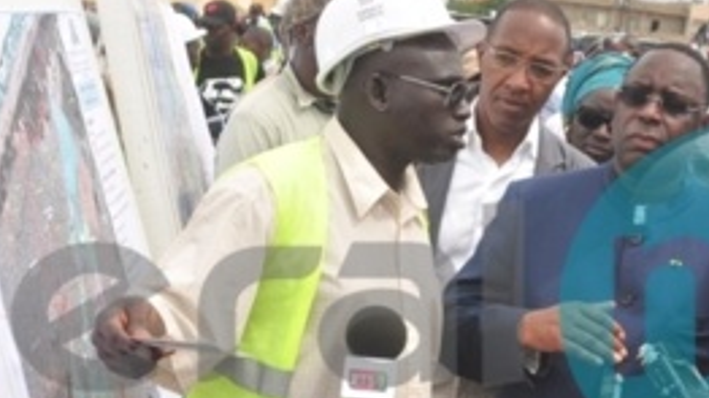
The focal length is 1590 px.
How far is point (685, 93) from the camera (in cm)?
242.5
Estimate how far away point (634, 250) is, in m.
2.22
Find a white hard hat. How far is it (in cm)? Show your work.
Position in the image: (382, 23)
Edge pixels: (315, 41), (480, 25)
Size in pixels = √((480 - 315)² + (41 - 25)²) = 166 px
Physical size ≈ 22.3 cm
Depth = focal length × physical size / size in pixels = 1590 × 22.3 / 166 = 213.6 cm
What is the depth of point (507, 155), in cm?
284.3
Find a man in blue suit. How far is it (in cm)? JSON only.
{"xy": [596, 339], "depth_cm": 205.8}
